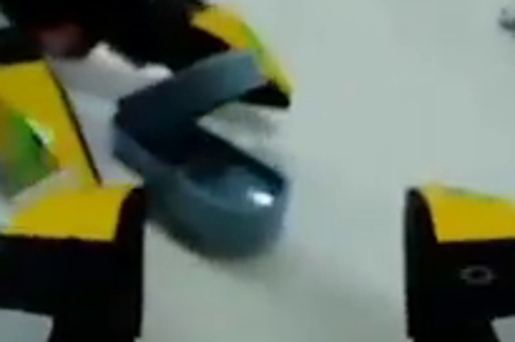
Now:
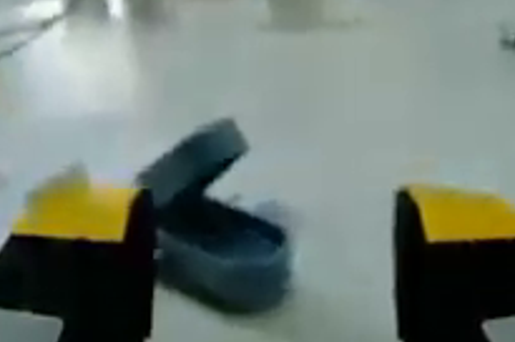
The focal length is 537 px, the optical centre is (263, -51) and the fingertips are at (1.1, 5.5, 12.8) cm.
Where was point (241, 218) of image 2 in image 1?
[234, 154]
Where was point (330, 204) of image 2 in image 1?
[326, 156]
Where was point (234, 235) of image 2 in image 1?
[226, 169]
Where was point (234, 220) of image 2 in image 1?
[227, 154]
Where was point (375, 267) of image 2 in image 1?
[365, 222]
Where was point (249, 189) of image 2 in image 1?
[245, 127]
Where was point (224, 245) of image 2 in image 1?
[214, 178]
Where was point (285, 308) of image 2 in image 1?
[277, 255]
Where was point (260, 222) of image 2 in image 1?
[255, 162]
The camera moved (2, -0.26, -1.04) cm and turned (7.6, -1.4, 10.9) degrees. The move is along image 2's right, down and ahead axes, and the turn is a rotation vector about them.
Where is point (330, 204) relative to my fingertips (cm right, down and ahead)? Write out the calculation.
In image 1: (326, 156)
Lens distortion: large, but it mostly cancels out here
Without the rotation = (326, 156) rotated by (-7.6, 1.4, -10.9) degrees = (391, 225)
Parallax in x = 391 - 330 = 61 px
Pixels from centre = 391 - 263 = 128 px
Depth = (focal length * move right - pixels from centre * move ahead) / parallax = (537 * 2 - 128 * (-1.04)) / 61 = (1074 - (-133.12)) / 61 = 1207.12 / 61 = 19.8 cm
Right of the camera ~ 2.7 cm
Down from the camera ~ 10.4 cm
Offset = (right, down, depth) - fingertips = (2.7, 10.4, 19.8) - (1.1, 5.5, 12.8) = (1.6, 4.9, 7.0) cm
Is that point where the fingertips would close? no
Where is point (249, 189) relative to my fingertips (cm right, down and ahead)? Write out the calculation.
In image 1: (245, 127)
Lens distortion: large, but it mostly cancels out here
Without the rotation = (245, 127) rotated by (-7.6, 1.4, -10.9) degrees = (300, 209)
Parallax in x = 300 - 249 = 51 px
Pixels from centre = 300 - 263 = 37 px
Depth = (focal length * move right - pixels from centre * move ahead) / parallax = (537 * 2 - 37 * (-1.04)) / 51 = (1074 - (-38.48)) / 51 = 1112.48 / 51 = 21.8 cm
Right of the camera ~ -0.6 cm
Down from the camera ~ 10.5 cm
Offset = (right, down, depth) - fingertips = (-0.6, 10.5, 21.8) - (1.1, 5.5, 12.8) = (-1.7, 5.0, 9.0) cm
Is that point where the fingertips would close? no
